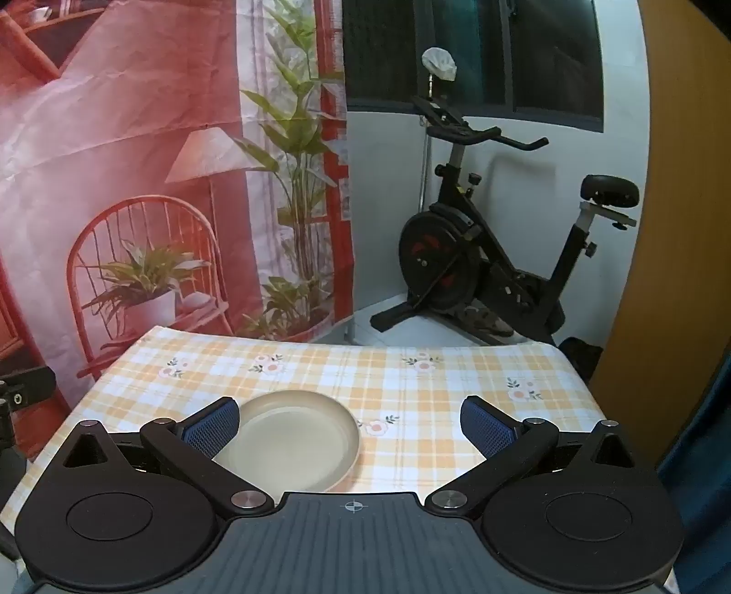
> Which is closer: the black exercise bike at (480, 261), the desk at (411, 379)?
The desk.
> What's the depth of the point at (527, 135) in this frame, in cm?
Around 113.4 centimeters.
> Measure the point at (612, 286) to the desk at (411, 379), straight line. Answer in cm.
Around 109.0 centimeters.
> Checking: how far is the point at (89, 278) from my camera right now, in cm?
Around 59.8 centimeters.
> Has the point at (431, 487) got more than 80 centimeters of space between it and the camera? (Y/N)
N.
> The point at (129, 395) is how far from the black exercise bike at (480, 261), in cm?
Around 128.0 centimeters.
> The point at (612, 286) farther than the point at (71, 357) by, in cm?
Around 44.3 centimeters.
